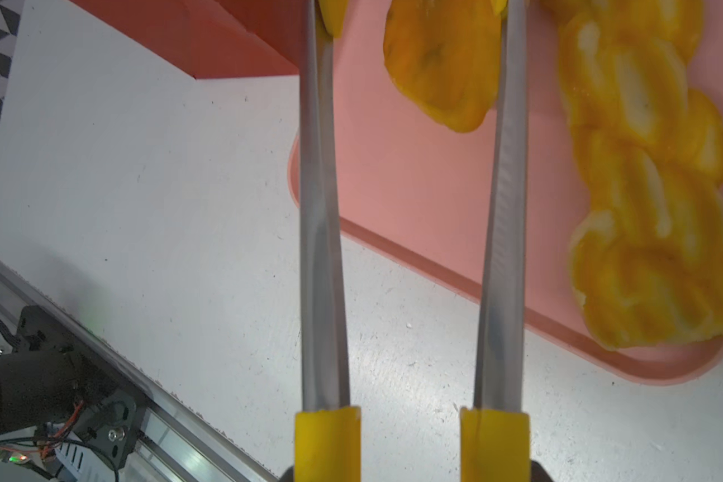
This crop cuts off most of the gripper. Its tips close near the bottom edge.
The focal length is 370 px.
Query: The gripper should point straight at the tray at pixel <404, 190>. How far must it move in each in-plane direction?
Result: I'd say 8 mm right and 19 mm up.
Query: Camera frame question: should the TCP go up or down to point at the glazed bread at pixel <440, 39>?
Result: I'd say up.
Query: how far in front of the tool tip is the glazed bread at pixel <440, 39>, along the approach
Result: Around 113 mm forward.
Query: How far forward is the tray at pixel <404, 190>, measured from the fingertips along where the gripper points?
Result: 165 mm ahead.
